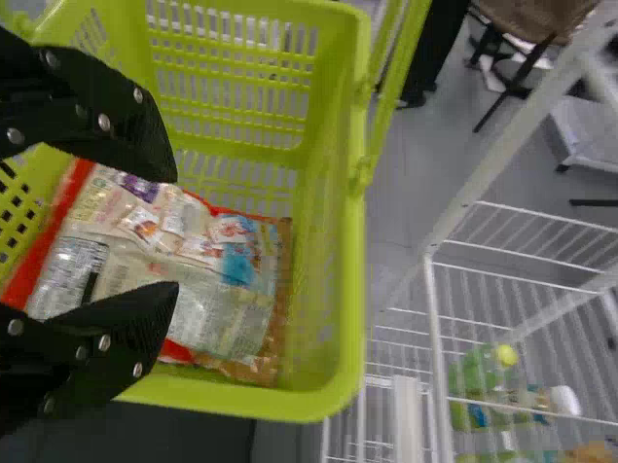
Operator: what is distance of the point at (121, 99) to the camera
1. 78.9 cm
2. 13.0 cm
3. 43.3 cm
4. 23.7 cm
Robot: 2.
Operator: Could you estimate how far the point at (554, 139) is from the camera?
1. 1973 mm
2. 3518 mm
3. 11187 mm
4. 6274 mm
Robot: 1.
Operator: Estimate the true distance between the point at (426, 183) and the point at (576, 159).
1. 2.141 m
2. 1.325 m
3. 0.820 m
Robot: 3.
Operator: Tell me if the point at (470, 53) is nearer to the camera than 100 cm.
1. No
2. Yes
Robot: 1.
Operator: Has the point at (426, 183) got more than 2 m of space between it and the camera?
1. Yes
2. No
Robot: 2.
